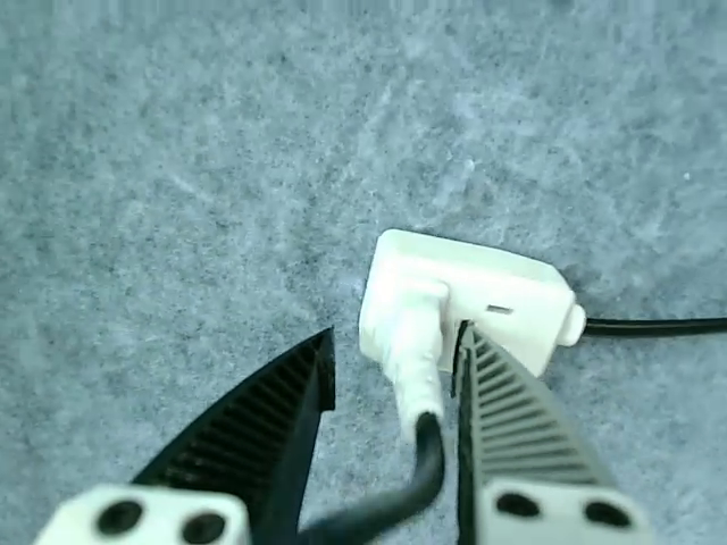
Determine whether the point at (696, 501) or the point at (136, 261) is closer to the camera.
point at (136, 261)
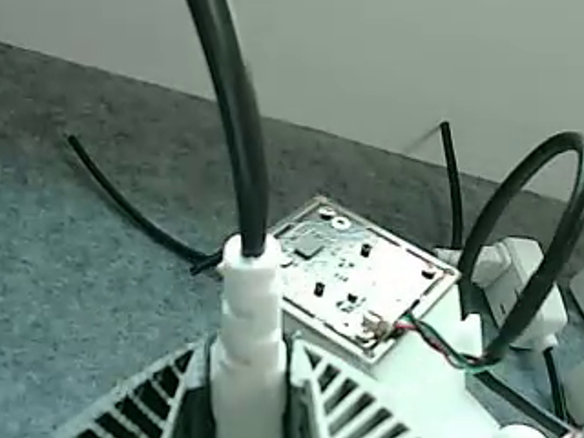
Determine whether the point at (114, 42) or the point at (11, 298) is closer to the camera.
point at (11, 298)
